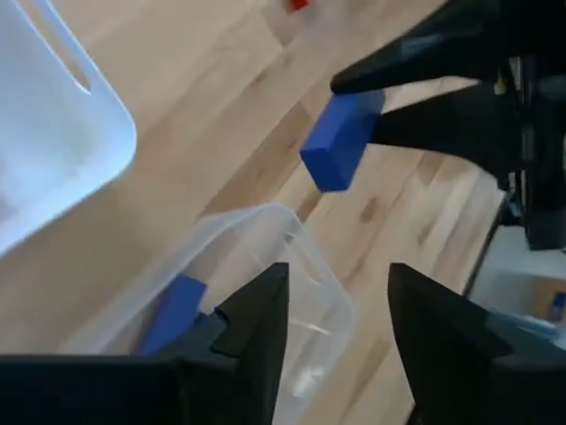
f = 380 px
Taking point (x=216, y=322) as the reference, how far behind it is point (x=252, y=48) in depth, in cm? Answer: 27.1 cm
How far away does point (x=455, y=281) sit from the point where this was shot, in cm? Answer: 57.0 cm
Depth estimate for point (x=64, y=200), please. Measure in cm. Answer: 25.8 cm
